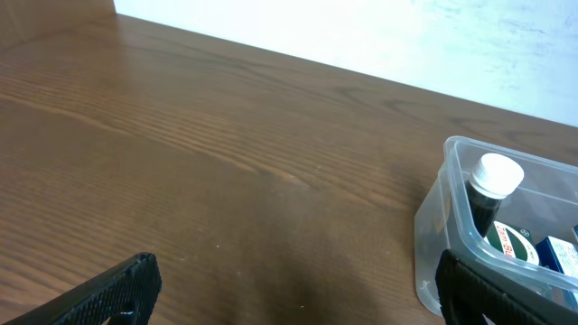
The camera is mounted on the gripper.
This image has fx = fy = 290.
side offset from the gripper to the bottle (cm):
14.7 to the right
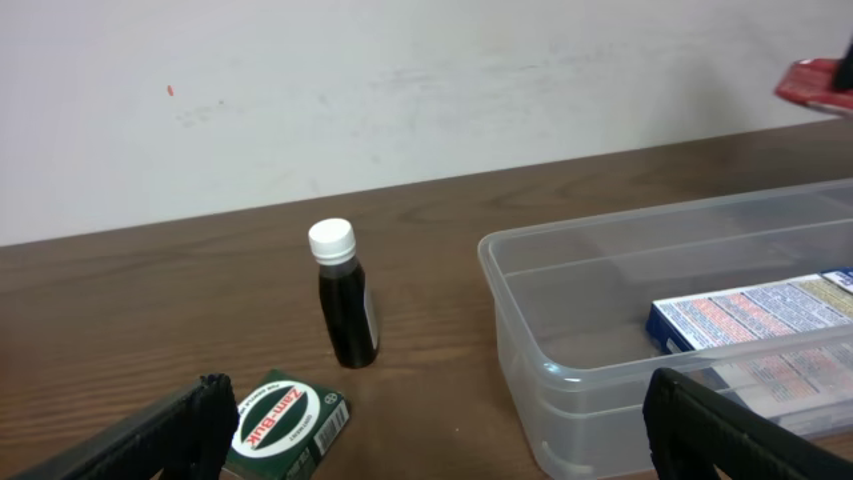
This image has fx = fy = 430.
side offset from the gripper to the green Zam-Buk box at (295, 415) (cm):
8.6 to the left
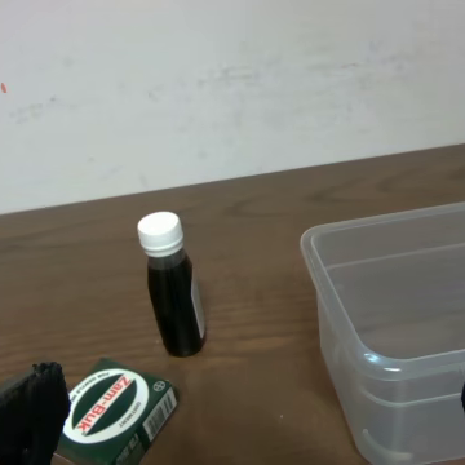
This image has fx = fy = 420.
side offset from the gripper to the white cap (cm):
6.8 to the left
